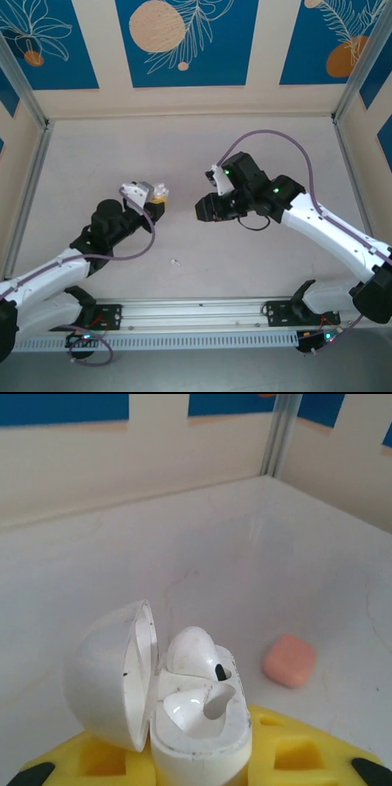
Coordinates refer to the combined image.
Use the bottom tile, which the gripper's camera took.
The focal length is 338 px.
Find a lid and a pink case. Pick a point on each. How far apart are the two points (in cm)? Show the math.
Lid: at (107, 677), depth ≈ 5.9 cm
Pink case: at (291, 661), depth ≈ 33.4 cm
Offset in the image plane ≈ 11.9 cm
Depth offset = 33.4 - 5.9 = 27.5 cm
Straight-line distance = √(offset in the image plane² + depth offset²) = √(11.9² + 27.5²) = 30.0 cm
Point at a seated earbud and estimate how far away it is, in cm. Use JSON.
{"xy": [193, 651], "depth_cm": 7.7}
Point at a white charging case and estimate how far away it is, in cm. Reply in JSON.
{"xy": [197, 737], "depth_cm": 6.3}
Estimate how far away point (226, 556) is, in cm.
50.6
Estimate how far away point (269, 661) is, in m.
0.34
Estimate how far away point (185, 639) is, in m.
0.08
